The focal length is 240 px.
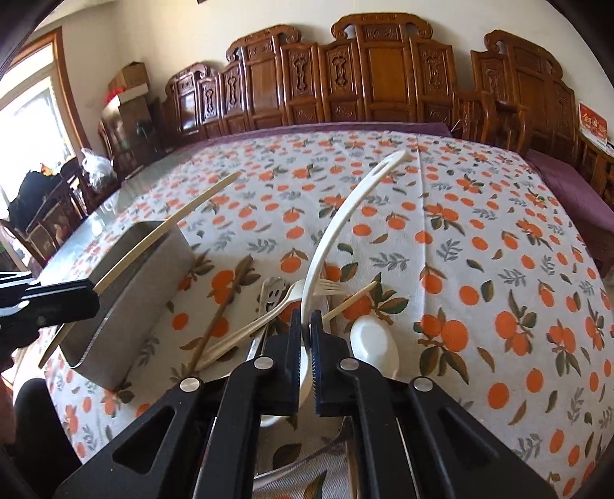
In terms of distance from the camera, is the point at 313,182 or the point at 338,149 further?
the point at 338,149

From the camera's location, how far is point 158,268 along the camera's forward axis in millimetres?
213

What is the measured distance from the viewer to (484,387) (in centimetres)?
11.4

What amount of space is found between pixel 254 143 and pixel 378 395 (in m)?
0.689

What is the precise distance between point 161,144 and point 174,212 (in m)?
1.745

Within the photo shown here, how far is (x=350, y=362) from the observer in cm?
8.0

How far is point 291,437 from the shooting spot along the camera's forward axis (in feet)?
0.404

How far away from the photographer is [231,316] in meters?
0.204

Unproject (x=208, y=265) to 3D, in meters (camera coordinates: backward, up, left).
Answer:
(-0.261, -0.007, 0.114)

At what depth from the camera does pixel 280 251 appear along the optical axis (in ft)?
0.836

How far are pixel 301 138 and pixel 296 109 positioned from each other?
2.528ft

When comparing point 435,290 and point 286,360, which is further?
point 435,290

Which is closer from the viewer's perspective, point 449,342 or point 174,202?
point 449,342

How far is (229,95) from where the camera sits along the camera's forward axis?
1.214 m

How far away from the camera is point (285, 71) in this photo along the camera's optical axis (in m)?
1.019

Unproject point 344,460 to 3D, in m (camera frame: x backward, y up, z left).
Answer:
(-0.106, -0.126, -0.024)

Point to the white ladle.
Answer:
[334, 229]

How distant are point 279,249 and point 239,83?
4.794 feet
